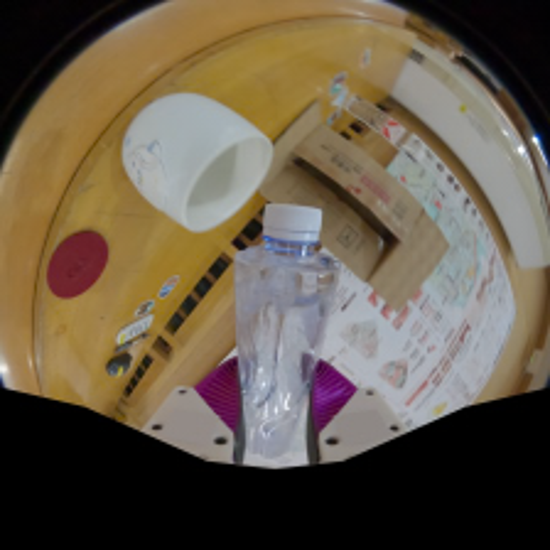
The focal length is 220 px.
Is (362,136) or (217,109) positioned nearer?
(217,109)

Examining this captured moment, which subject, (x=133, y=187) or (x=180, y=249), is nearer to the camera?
(x=133, y=187)

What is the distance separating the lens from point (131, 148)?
0.325 ft

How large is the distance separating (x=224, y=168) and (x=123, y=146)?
9.0cm

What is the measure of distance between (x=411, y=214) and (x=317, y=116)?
0.914 ft

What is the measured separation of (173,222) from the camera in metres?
0.272

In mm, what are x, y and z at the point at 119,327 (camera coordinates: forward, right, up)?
(315, -295, -101)

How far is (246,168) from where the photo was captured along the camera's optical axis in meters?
0.157

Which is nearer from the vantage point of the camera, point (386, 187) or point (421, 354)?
point (386, 187)

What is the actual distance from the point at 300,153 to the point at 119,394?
0.965 metres

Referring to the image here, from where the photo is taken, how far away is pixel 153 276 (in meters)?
0.325

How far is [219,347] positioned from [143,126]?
2.020 ft

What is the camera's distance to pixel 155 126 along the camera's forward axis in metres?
0.092

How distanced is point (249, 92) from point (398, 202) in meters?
0.349

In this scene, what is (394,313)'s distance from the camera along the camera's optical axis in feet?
1.885

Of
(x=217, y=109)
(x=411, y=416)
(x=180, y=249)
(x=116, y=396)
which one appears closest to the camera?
(x=217, y=109)

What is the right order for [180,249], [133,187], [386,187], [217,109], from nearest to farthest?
[217,109]
[133,187]
[180,249]
[386,187]

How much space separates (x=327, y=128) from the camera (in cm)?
38.5

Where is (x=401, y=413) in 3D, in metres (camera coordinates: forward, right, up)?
(0.571, 0.481, -0.531)

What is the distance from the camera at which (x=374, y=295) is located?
575 millimetres

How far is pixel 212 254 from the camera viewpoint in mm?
509

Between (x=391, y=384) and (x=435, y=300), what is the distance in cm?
31.9

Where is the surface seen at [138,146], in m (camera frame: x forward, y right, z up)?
(0.096, -0.087, 0.082)
